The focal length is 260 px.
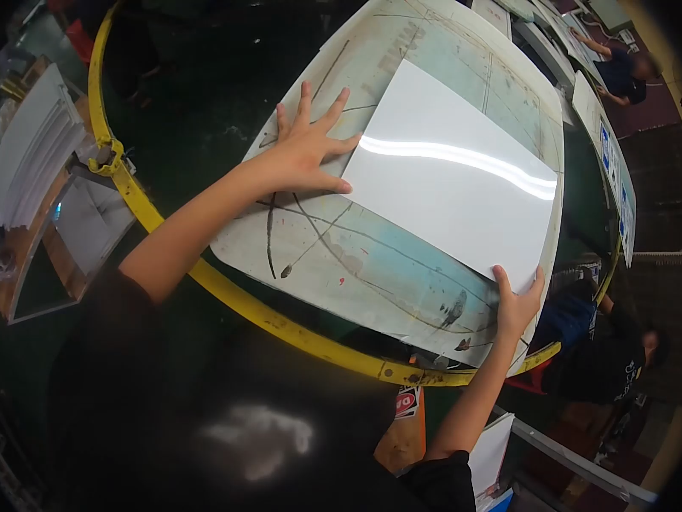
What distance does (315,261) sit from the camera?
0.31m

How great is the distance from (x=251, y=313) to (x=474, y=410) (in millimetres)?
400

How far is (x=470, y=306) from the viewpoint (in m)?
0.37

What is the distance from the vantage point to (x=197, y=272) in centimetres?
41.5

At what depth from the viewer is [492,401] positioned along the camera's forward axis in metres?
0.30

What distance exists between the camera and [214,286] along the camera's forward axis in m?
0.42

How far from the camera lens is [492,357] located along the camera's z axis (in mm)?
325

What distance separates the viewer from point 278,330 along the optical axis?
43.9 cm

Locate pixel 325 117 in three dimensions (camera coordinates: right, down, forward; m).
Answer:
(-0.017, -0.162, 0.275)

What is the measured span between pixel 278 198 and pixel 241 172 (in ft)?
0.27

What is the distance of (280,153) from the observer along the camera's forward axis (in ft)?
0.79

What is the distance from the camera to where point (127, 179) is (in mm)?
369

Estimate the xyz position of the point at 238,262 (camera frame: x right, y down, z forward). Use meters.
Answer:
(-0.119, 0.007, 0.288)

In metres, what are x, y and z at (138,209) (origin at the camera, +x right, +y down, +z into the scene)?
(-0.381, -0.090, 0.381)
